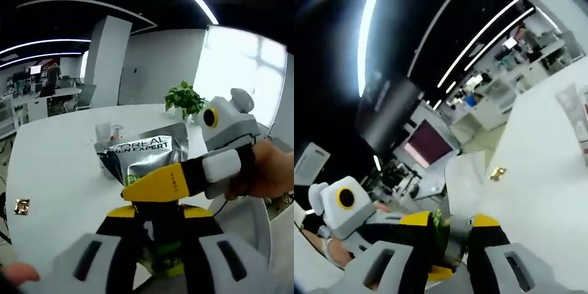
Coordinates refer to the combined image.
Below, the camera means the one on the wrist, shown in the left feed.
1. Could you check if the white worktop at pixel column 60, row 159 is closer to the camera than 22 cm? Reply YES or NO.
NO
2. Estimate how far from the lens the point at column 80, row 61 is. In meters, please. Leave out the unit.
4.354
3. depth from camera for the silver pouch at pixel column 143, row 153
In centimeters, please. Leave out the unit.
12.4
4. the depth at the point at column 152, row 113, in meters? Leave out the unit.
1.230
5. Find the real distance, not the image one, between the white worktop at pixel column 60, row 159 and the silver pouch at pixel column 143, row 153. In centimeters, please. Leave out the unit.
49.6
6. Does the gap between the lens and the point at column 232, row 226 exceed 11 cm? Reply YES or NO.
YES
